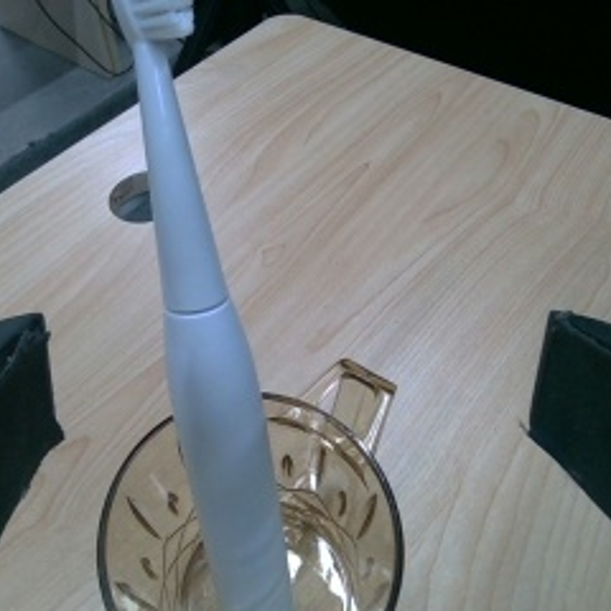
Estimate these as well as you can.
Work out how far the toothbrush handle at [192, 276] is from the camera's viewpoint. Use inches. Depth: 4.9 in.
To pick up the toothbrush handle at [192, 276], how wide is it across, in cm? Somewhere near 1.0 cm.
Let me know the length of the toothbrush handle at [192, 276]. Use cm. Maybe 5.4 cm.
